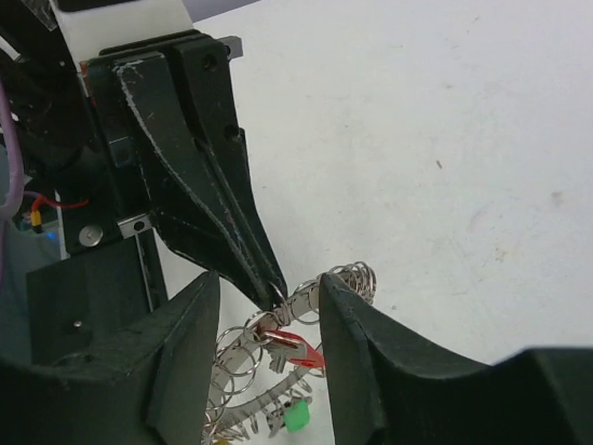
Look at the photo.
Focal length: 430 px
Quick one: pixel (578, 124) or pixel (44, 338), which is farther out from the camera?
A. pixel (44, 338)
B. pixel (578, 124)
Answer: B
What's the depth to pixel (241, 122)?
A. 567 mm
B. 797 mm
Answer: A
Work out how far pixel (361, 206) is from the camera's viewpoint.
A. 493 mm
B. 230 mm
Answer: A
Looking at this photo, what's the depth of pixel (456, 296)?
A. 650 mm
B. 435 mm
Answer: B
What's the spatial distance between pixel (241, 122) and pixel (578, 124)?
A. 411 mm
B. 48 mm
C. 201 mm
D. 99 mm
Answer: A
